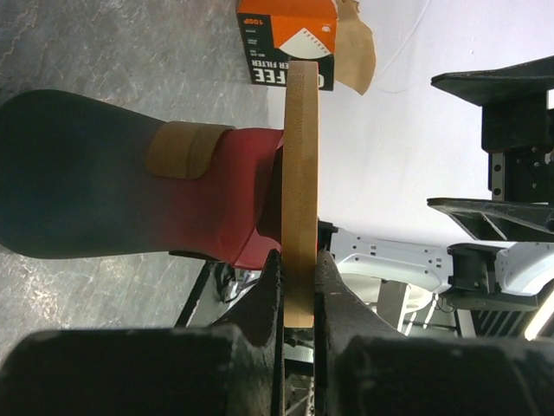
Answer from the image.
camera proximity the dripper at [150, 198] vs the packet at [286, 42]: dripper
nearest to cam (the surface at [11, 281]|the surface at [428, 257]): surface at [11, 281]
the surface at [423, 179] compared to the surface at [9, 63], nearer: surface at [9, 63]
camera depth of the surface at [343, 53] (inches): 20
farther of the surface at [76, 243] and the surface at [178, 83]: surface at [178, 83]
